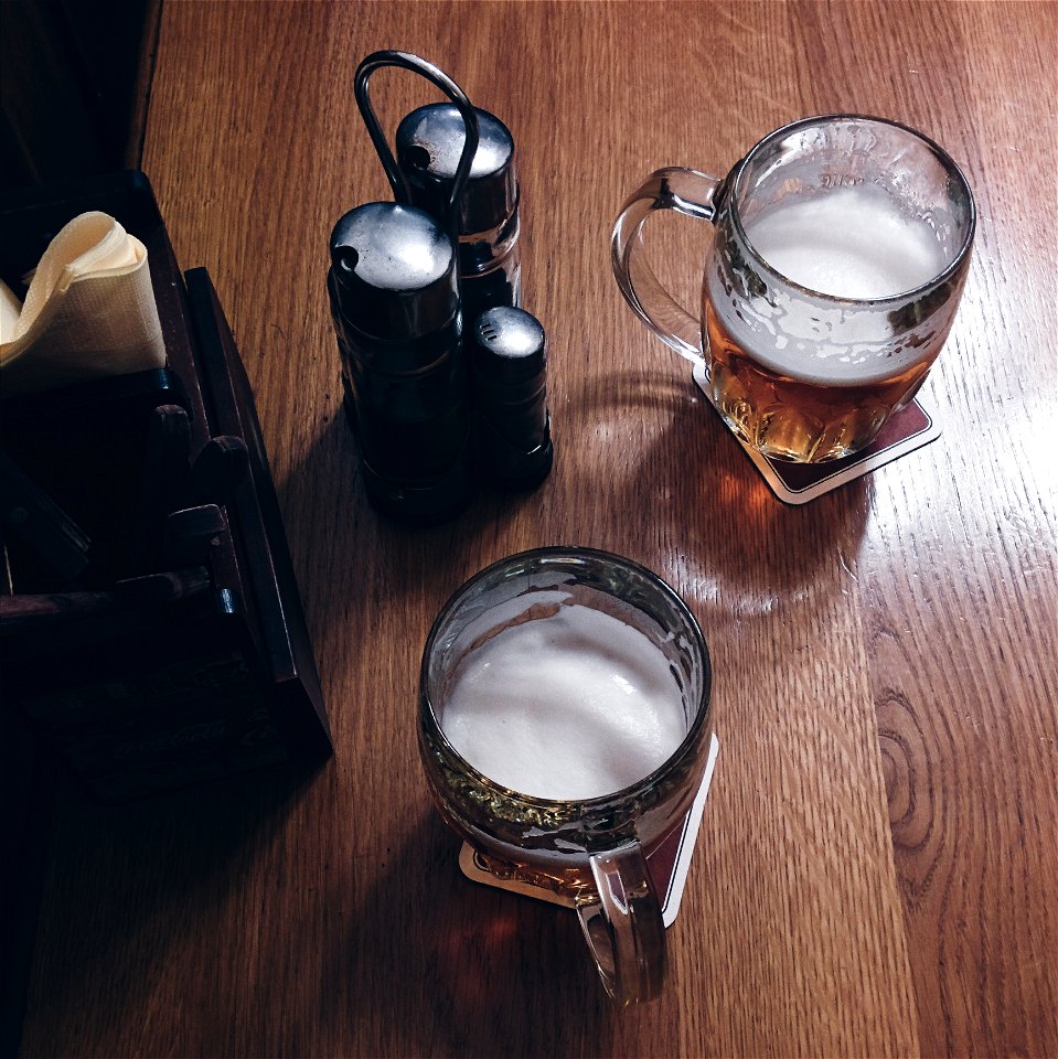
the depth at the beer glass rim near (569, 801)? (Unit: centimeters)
57.9 centimeters.

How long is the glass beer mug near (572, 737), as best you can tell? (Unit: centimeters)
16.2 centimeters.

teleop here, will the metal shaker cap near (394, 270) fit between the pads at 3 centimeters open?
No.

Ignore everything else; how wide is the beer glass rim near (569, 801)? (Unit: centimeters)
9.0 centimeters.

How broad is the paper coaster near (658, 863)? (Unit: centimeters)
8.7 centimeters.

